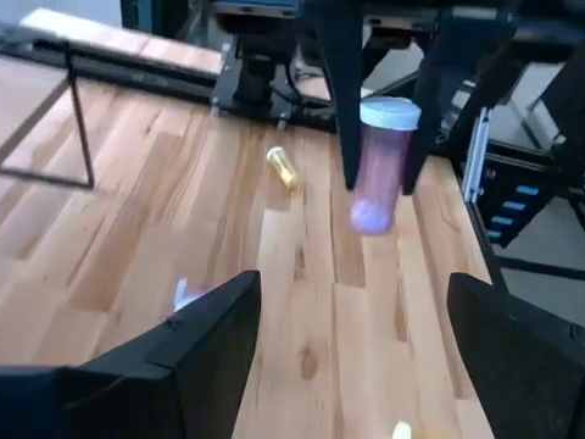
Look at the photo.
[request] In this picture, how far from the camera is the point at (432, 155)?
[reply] 0.683 m.
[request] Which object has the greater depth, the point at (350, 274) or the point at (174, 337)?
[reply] The point at (350, 274).
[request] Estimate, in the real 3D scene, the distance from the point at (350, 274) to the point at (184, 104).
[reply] 0.380 m.
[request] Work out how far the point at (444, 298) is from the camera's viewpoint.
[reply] 0.475 m.
